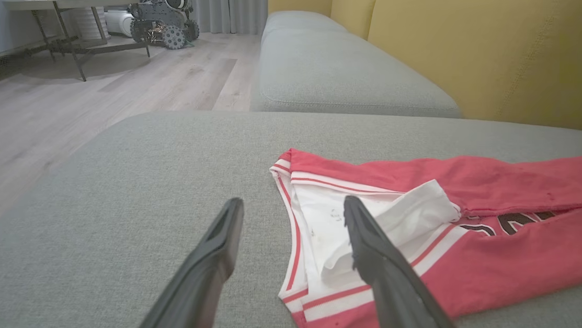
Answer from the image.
The camera depth at the table at pixel <66, 3> is 1.456 m.
The camera depth at the yellow backrest at pixel <480, 45> is 0.683 m.
The camera depth at the point at <282, 308> is 0.180 m.
The camera depth at the point at <85, 279> is 0.191 m.
The camera depth at the point at <276, 35> is 1.299 m.
